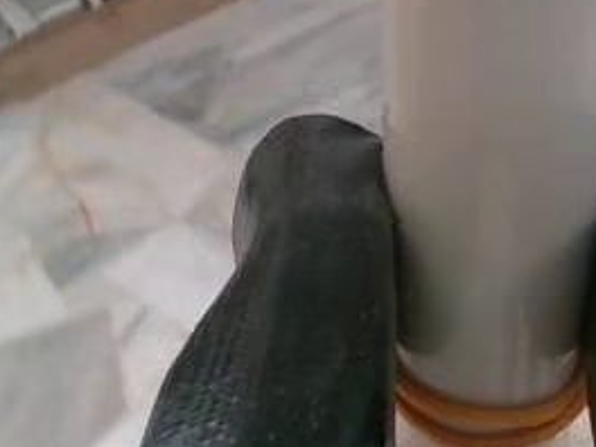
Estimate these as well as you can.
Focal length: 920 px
What's the length of the vector from point (x=127, y=317) to the broom handle @ (x=513, y=25)? Use cm. about 127.0 cm
Estimate, in the real 3D scene, the distance from point (x=576, y=235) to point (x=531, y=319). Use cm. about 1.0 cm
I want to know how far point (x=581, y=342) is from point (x=522, y=310). Use cm. about 1.0 cm
Tell me if the broom handle @ (x=513, y=25) is nearer to the camera than 3.4 cm. no
Can you tell how far point (x=484, y=53) is from the camera? Use cm. about 6.6 cm
